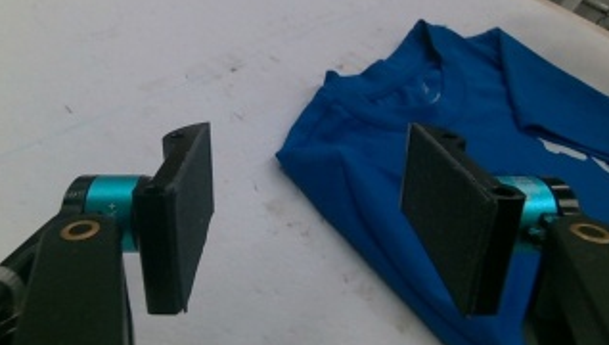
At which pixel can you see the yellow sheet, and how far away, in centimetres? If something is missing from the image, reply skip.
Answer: skip
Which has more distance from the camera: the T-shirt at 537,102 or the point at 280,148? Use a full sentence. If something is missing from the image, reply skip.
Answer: Of the point at 280,148 and the T-shirt at 537,102, the one with the larger depth is the T-shirt at 537,102.
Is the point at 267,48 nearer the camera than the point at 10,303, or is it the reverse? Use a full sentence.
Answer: In the depth comparison of the point at 267,48 and the point at 10,303, the closer one is the point at 10,303.
